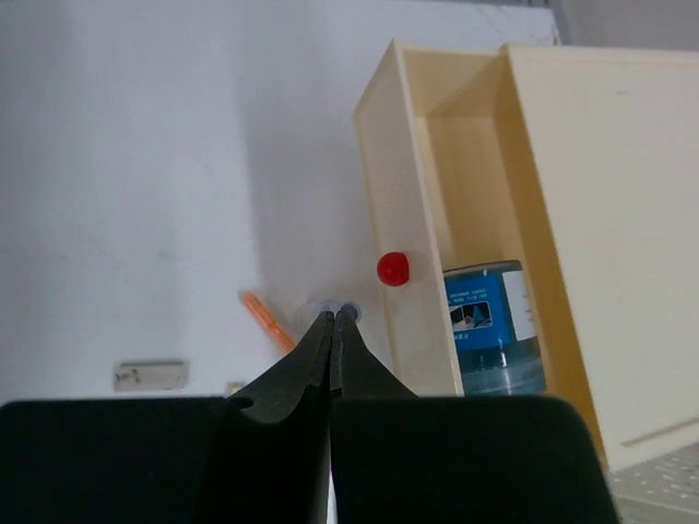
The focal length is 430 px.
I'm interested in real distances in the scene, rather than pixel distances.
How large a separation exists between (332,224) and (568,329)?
0.268 metres

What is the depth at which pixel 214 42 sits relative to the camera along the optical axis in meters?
0.440

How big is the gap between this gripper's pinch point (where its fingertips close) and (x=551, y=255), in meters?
0.134

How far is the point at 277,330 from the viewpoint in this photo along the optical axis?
388mm

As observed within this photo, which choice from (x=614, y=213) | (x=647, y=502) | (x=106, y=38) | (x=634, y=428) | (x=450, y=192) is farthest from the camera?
(x=106, y=38)

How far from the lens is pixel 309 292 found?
0.422 metres

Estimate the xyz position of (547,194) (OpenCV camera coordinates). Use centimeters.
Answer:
(10.2, -3.7, 22.5)

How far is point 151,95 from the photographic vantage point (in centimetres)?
41.2

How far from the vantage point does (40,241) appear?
0.363m

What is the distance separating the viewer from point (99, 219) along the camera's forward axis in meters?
0.379

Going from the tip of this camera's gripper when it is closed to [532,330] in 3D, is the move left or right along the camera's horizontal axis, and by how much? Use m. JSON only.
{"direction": "right", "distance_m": 0.098}

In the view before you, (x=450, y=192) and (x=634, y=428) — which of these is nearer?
(x=634, y=428)

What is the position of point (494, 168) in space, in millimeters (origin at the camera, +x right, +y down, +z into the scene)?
(99, -67, 298)

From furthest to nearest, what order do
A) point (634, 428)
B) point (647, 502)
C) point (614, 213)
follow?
point (647, 502) > point (614, 213) > point (634, 428)

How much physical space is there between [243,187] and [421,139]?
20.0 centimetres

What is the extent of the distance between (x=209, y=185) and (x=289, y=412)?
38.1cm

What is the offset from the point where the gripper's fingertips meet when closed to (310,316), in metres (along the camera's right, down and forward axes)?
(-0.034, 0.030, 0.267)

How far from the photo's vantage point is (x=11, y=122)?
0.372 meters

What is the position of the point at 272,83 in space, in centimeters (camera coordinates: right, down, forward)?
(-8.3, -19.0, 45.0)

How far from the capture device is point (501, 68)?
0.245 meters

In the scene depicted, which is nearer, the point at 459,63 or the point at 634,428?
the point at 634,428

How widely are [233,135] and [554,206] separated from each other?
318 millimetres

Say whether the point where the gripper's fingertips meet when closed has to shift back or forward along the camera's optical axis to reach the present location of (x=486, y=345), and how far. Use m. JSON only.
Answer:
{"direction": "forward", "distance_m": 0.062}

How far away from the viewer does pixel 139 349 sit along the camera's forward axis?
0.370 m

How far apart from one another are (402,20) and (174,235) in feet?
1.203

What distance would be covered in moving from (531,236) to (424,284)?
113 millimetres

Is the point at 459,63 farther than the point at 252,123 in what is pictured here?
No
